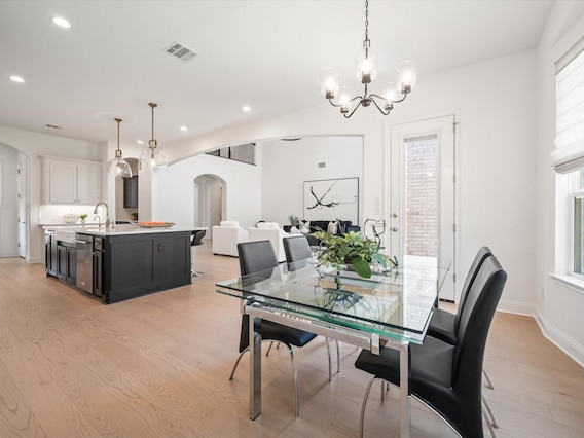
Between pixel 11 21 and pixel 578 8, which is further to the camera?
pixel 11 21

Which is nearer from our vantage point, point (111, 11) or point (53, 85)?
point (111, 11)

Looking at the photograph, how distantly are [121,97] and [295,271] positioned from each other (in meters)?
4.16

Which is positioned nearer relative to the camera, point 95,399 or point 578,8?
point 95,399

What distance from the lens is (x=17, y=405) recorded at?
5.57 feet

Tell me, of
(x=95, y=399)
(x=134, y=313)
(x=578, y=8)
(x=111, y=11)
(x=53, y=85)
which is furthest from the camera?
(x=53, y=85)

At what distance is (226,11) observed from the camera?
2529 mm

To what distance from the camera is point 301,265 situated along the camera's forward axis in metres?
2.36

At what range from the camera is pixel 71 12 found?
8.35ft

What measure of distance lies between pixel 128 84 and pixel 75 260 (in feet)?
8.75

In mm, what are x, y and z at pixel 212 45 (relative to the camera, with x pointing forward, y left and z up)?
(3050, 863, 1887)

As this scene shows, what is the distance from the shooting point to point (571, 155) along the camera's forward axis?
2.25m

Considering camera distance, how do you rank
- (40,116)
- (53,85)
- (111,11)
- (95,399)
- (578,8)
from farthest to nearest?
(40,116) → (53,85) → (111,11) → (578,8) → (95,399)

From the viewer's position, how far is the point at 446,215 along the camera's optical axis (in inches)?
140

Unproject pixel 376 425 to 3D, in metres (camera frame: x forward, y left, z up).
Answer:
(1.52, -0.47, -1.13)

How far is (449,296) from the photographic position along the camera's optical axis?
356 cm

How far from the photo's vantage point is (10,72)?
360cm

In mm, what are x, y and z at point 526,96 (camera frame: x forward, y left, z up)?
(3069, -2627, 1371)

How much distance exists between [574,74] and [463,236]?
72.4 inches

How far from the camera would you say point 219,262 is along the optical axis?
6.51 m

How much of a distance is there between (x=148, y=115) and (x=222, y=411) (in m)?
5.14

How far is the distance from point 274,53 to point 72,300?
4016mm

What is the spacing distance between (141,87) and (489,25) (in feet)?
14.1
